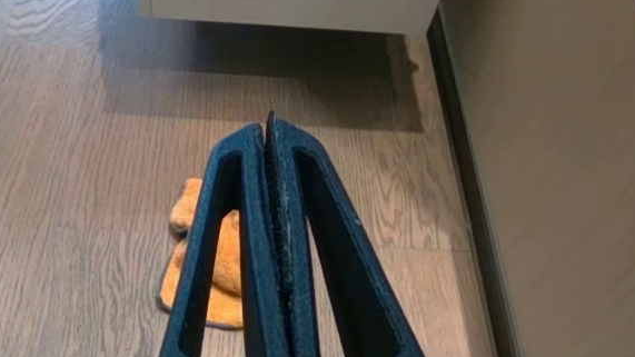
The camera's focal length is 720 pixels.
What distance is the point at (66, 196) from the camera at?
about 84.3 cm
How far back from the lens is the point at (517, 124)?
about 81.4 cm
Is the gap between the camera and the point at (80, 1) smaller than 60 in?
yes
